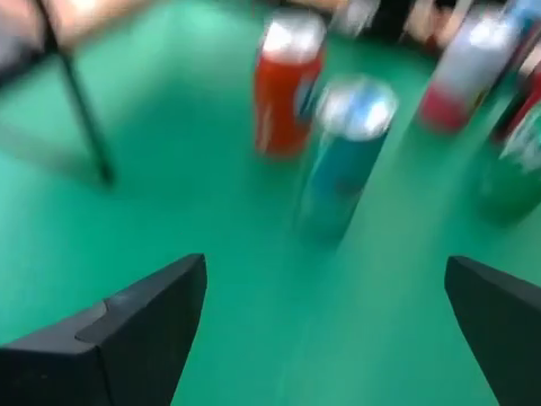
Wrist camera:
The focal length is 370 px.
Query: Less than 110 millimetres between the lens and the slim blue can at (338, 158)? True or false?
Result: false
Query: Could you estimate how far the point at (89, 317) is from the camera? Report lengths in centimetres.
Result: 6.9 centimetres
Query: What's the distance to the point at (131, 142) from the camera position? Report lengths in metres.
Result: 0.400 metres
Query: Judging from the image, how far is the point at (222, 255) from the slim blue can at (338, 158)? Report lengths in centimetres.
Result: 13.7 centimetres
